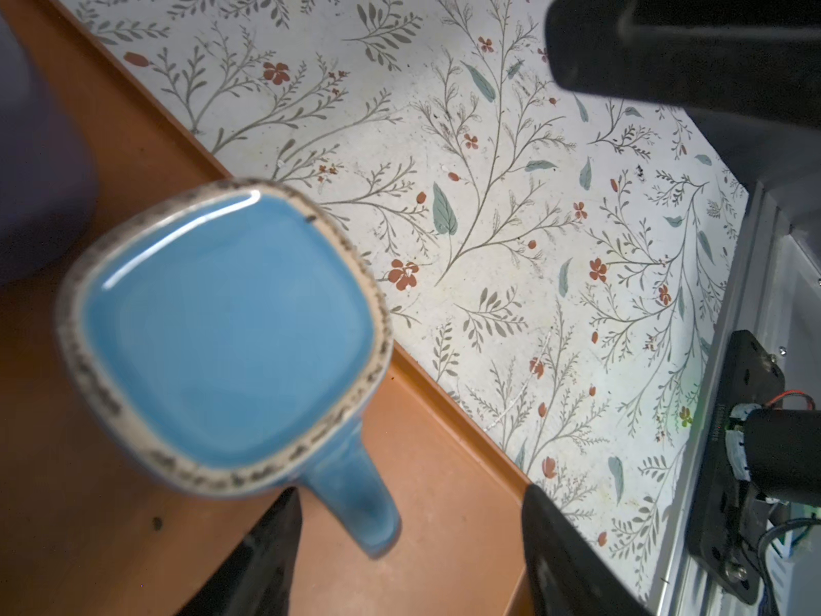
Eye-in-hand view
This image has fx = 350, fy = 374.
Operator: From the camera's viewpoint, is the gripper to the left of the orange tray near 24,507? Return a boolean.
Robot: False
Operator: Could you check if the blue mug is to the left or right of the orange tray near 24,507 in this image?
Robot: Right
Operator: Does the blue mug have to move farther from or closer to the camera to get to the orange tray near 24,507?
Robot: Farther
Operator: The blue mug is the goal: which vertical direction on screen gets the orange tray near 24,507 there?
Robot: Up
